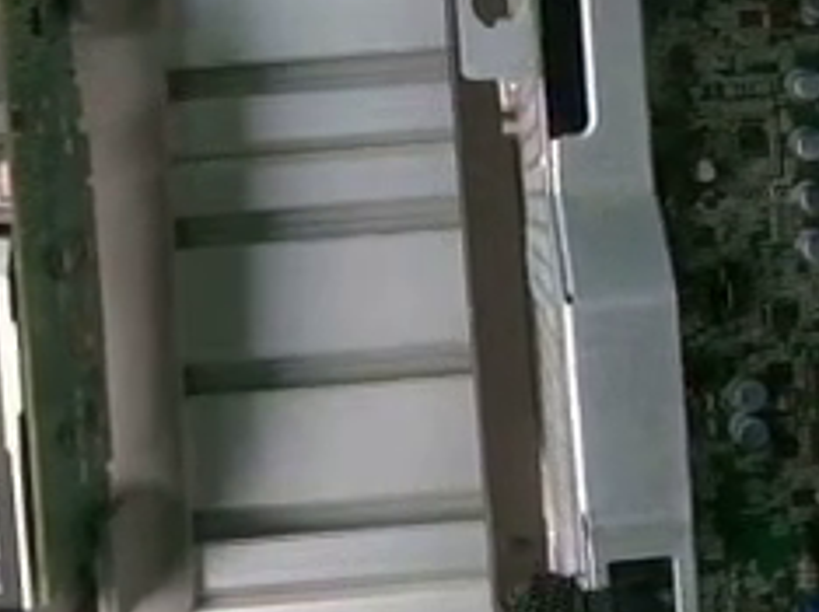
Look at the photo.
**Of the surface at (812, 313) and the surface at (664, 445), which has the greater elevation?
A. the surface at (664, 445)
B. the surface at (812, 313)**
A.

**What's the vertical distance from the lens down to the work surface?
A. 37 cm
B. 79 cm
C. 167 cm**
A.

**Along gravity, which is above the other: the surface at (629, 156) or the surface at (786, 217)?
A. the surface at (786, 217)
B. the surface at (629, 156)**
B.

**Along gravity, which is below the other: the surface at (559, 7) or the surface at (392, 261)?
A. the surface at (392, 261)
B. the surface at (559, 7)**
A.

